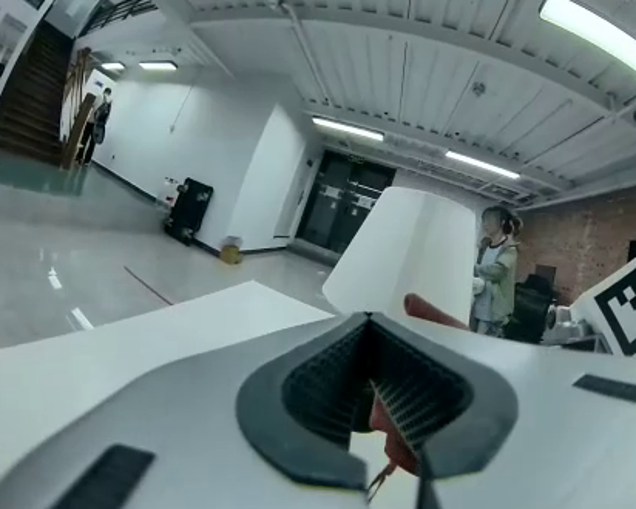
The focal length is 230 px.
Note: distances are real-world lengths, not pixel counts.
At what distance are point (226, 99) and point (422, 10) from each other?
10.059 feet

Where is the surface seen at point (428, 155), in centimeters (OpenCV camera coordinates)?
(199.1, -178.4, 365.2)

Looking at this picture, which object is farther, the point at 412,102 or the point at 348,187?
the point at 348,187

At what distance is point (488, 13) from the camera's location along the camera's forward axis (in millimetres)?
827

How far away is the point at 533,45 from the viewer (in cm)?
86.2

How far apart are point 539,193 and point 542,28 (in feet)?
11.540

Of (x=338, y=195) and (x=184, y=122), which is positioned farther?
(x=338, y=195)

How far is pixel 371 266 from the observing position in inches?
10.32

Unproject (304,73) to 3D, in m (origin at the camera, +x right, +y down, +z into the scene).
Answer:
(-0.283, -2.504, 2.678)

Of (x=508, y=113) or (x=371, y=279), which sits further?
(x=508, y=113)

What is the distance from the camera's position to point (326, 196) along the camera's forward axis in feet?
15.129

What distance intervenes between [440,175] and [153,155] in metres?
5.297

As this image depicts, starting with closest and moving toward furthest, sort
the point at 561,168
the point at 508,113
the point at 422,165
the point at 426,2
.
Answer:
the point at 426,2, the point at 508,113, the point at 561,168, the point at 422,165

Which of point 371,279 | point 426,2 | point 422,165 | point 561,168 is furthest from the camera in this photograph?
point 422,165

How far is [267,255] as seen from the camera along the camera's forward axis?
421.5 centimetres

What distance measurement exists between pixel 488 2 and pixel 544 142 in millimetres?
2168

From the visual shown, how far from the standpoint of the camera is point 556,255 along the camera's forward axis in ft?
8.739

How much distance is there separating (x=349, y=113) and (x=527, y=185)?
3576mm

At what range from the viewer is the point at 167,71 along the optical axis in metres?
3.335

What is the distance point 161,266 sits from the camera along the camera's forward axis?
2.363 m

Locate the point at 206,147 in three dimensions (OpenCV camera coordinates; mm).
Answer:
(-1746, -1532, 3200)

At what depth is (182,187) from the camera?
126.17 inches

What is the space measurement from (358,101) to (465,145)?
1.836 meters
